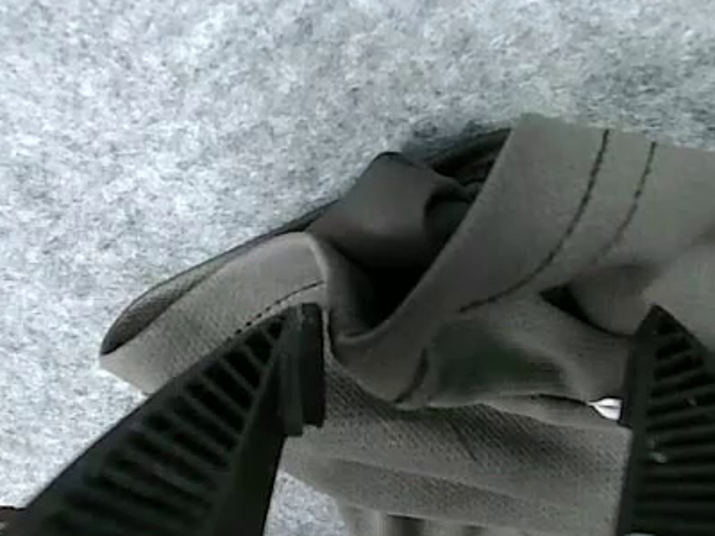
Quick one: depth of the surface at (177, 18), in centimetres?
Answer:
14.3 cm.
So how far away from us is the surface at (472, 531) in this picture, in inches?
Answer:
8.9 in.
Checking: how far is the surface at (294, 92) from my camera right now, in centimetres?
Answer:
15.1 cm.
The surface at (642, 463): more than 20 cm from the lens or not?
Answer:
No.
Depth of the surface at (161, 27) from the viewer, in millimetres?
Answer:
145 mm.
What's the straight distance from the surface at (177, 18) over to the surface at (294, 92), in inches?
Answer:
1.0 in.
